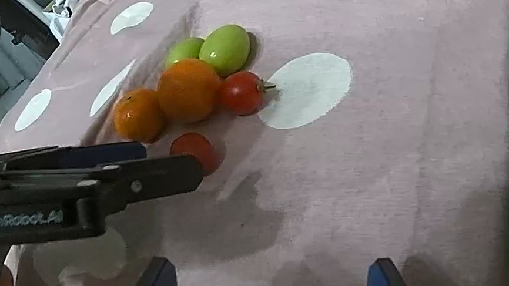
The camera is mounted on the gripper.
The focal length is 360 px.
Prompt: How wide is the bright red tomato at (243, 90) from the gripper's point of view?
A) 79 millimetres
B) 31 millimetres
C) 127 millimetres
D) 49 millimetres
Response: B)

